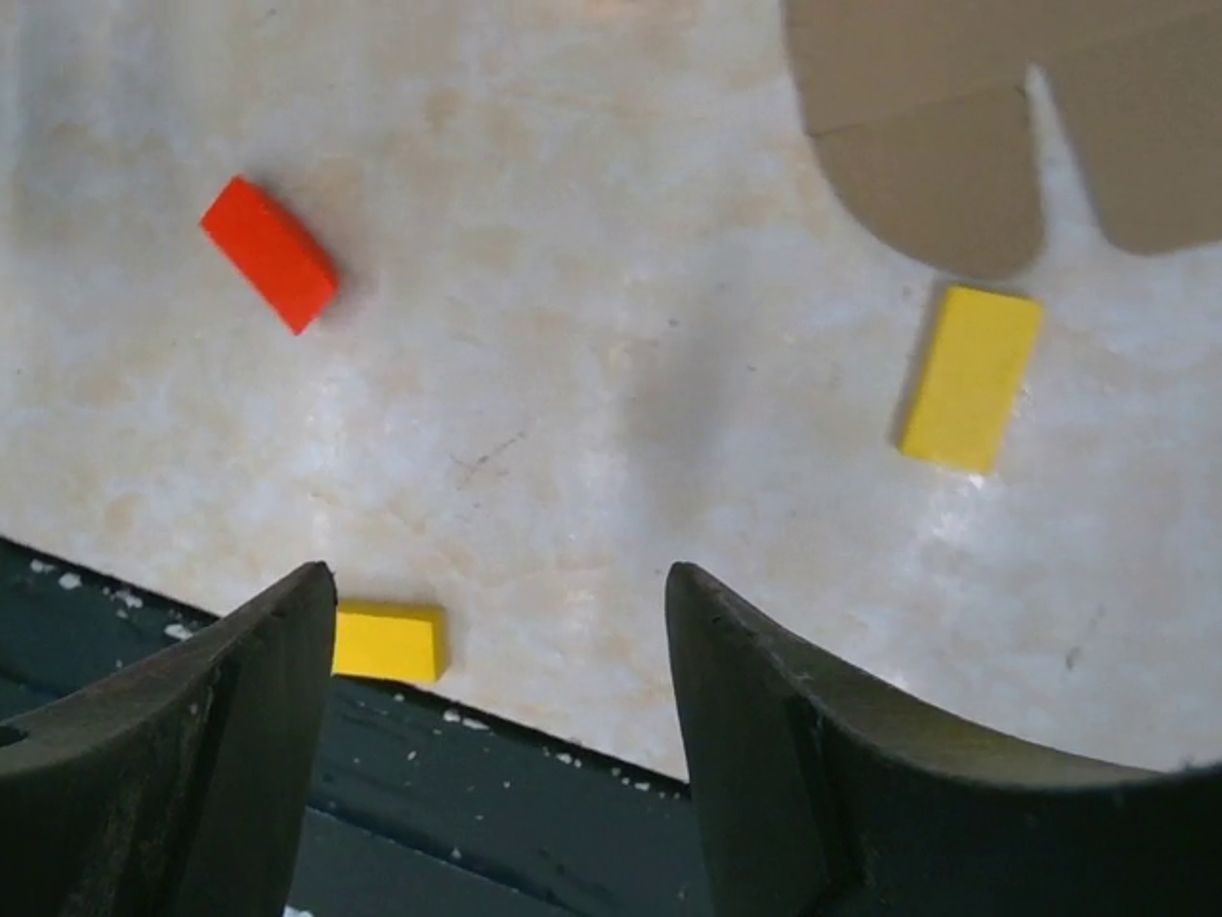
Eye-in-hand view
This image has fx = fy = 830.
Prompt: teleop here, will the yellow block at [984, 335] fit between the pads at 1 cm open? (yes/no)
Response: no

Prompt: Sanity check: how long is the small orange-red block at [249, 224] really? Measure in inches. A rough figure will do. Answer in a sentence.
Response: From one end to the other, the small orange-red block at [249, 224] is roughly 2 in.

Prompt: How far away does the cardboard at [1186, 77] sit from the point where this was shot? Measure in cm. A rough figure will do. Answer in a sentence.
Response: Relative to the camera, the cardboard at [1186, 77] sits at a depth of 21 cm.

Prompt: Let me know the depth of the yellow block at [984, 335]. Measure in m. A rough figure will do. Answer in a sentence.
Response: The range from the camera to the yellow block at [984, 335] is 0.23 m.

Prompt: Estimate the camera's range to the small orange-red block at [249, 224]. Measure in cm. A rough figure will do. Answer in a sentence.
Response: The small orange-red block at [249, 224] sits 29 cm from the camera.

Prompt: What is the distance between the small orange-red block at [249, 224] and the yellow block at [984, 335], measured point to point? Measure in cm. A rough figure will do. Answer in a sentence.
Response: The estimated distance from the yellow block at [984, 335] to the small orange-red block at [249, 224] is 24 cm.

